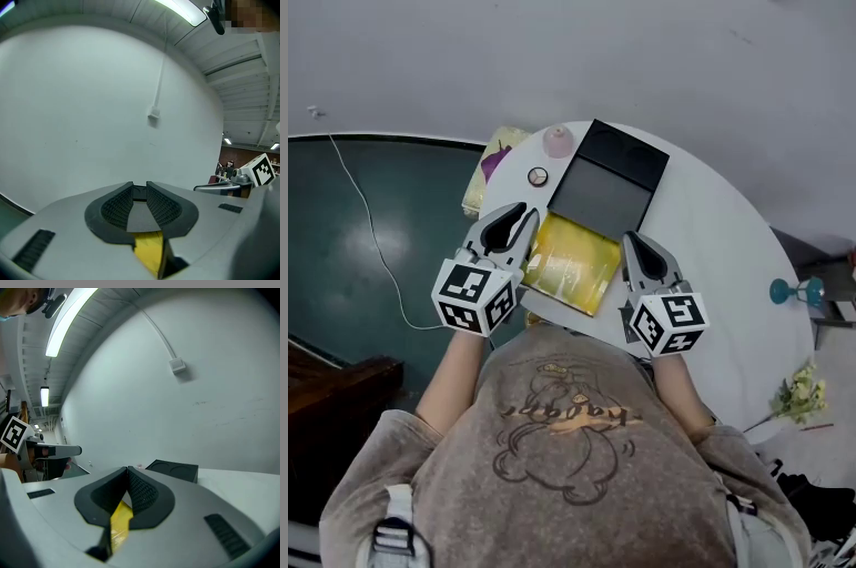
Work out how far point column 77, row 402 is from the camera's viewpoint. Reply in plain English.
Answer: Point column 77, row 402 sits about 1320 mm away.
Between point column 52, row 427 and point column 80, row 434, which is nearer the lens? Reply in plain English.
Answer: It's point column 80, row 434.
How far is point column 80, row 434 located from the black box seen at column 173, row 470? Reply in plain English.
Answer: Roughly 1786 mm.
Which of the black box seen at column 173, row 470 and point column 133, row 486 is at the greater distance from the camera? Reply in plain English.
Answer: The more distant is the black box seen at column 173, row 470.
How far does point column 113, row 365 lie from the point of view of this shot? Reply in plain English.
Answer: It's about 717 mm away.
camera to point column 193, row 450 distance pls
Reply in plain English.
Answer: I'd estimate 514 mm.
